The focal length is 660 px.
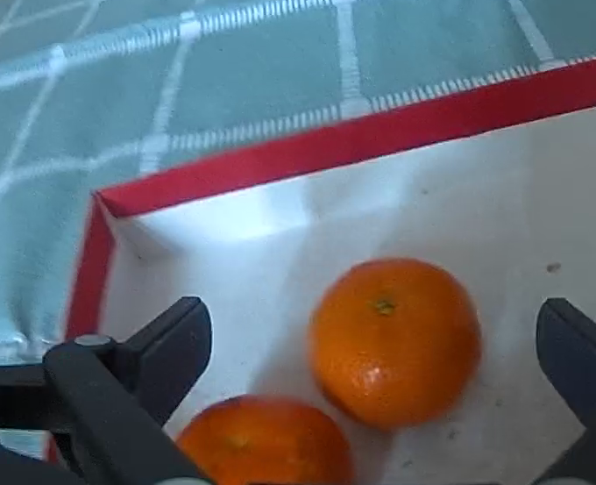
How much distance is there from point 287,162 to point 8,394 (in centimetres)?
14.1

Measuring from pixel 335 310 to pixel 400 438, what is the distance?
0.041 m

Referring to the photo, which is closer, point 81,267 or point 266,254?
point 81,267

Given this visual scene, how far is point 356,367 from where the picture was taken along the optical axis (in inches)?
6.01

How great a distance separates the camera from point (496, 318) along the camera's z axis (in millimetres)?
185

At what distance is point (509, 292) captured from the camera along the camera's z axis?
7.45 inches

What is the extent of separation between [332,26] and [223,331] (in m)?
0.190

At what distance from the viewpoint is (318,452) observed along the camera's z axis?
141 millimetres

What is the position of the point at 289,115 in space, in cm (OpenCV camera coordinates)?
(-0.4, -5.6, 28.5)

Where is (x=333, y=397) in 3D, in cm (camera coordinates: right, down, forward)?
(0.8, 3.9, 15.9)

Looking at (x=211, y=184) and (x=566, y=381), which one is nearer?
(x=566, y=381)

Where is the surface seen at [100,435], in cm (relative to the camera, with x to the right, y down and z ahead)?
(-2.5, 2.5, 7.7)

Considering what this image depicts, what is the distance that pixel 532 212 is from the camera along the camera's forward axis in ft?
0.674

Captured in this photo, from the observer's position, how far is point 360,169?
0.717 ft

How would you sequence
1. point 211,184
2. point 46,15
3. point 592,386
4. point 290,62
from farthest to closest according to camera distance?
point 46,15 → point 290,62 → point 211,184 → point 592,386

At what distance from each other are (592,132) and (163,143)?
0.184 m

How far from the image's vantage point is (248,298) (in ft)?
0.702

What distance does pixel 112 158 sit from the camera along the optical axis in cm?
29.3

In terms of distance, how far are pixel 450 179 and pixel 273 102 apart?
107mm

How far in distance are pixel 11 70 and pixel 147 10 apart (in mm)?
99

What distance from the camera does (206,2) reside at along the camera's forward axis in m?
0.385

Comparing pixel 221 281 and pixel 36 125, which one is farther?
pixel 36 125

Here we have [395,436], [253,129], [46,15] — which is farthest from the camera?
[46,15]
